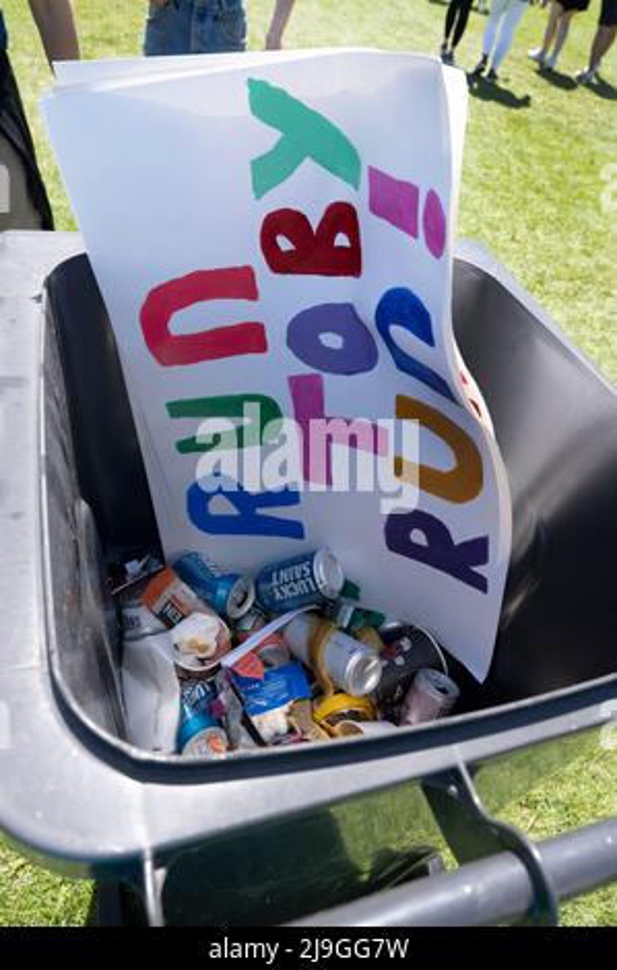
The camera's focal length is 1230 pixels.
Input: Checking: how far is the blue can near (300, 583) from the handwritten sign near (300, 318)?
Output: 0.32 m.
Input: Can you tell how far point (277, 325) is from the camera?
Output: 1.40 m.
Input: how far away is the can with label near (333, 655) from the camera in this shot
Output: 1.41 m.
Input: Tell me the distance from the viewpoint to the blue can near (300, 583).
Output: 1.48 m.
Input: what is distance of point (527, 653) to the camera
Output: 1.42 m.
